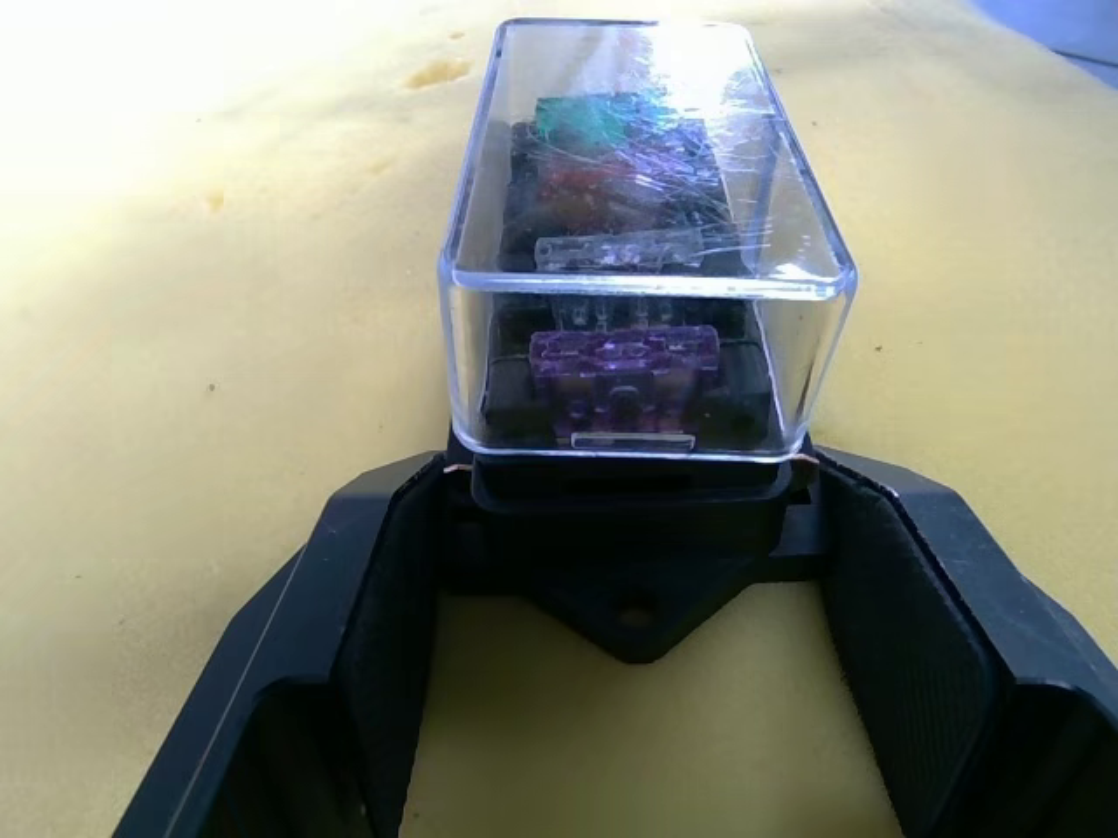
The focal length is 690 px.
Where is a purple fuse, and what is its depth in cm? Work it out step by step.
Location: (626, 379)
Opposite edges: (534, 385), (712, 377)
Size in pixels = √((712 − 534)² + (385 − 377)²) = 178 px
Actual size ≈ 1.9 cm
Depth = focal length × actual size / size in pixels = 690 × 1.9 / 178 = 7.4 cm
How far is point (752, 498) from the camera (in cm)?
7.9
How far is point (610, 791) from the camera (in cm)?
7.9
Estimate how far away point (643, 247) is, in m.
0.076
